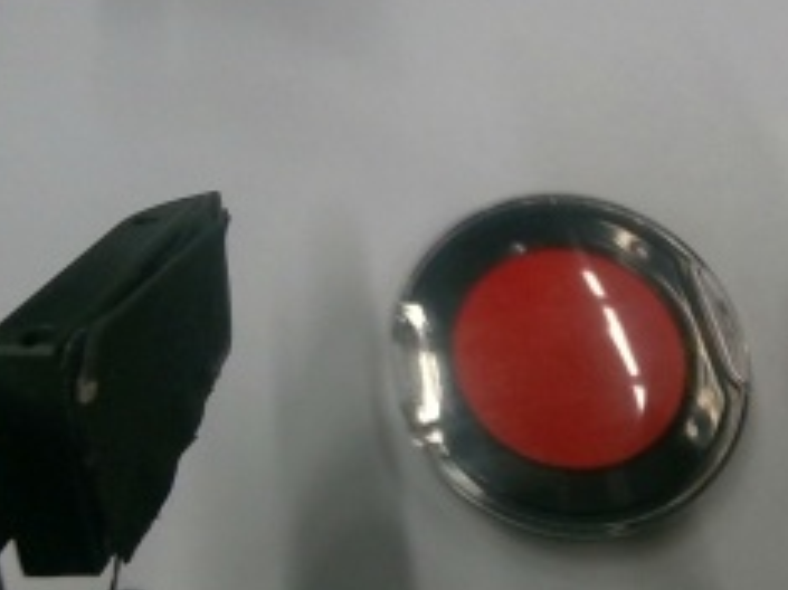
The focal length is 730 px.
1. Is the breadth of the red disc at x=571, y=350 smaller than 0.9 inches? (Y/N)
N.
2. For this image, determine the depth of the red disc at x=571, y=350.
0.12 metres.
